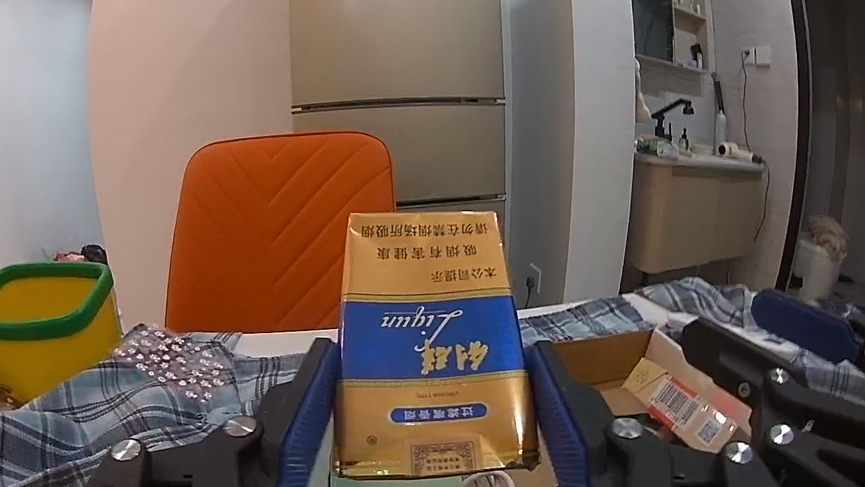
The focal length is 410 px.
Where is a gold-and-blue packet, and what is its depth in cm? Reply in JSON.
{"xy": [432, 396], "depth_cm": 10.4}
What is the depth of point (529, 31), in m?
1.293
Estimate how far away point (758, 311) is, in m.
0.141
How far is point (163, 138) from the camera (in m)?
1.265
